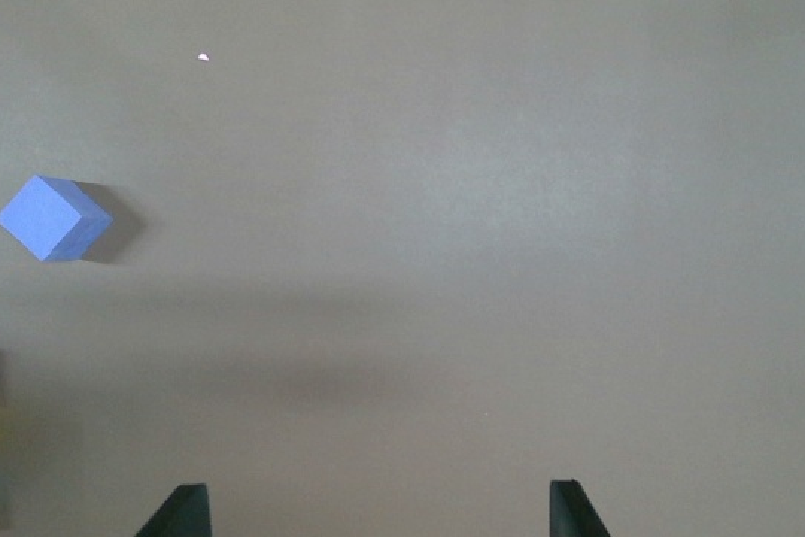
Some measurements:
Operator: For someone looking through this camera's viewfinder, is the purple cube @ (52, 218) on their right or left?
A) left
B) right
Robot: A)
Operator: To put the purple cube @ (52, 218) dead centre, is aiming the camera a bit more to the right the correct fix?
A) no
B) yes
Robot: A)
